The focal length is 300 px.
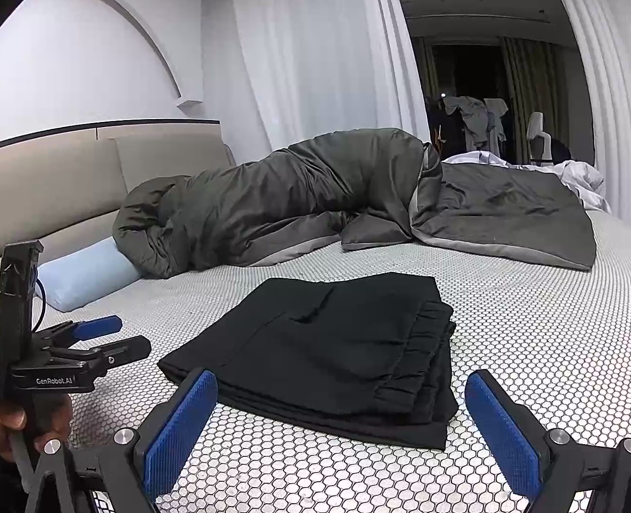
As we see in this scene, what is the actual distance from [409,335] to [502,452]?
224 mm

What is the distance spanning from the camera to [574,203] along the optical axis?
2.538 feet

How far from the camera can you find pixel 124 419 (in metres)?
0.260

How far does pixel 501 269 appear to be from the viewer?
50.3 cm

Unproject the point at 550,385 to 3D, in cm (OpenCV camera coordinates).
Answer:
(23.0, 12.3, 20.7)

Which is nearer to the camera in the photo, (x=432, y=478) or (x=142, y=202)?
(x=432, y=478)

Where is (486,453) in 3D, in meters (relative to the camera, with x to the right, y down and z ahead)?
(0.128, 0.147, 0.164)

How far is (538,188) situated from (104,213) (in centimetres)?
204.5

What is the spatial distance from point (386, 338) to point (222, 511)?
22.5 cm

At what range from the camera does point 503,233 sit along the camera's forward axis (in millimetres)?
623

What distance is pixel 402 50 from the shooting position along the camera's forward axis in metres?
1.820

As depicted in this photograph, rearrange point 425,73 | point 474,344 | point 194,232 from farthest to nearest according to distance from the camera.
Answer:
point 425,73 > point 194,232 > point 474,344

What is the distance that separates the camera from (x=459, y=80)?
3.480 meters

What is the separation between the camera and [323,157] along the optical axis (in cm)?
102.5

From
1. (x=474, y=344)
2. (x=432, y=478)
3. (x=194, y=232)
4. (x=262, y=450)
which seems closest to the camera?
(x=432, y=478)

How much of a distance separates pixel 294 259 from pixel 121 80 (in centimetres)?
201.9

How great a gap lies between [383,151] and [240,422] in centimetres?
87.1

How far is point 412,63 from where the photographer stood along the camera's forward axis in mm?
1847

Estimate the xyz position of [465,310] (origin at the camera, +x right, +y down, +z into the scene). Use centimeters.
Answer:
(21.7, 7.6, 39.3)

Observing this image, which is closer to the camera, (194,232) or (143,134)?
(194,232)

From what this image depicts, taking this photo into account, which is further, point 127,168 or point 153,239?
point 127,168

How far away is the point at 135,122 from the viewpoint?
1561mm

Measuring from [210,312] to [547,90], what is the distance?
15.585 feet
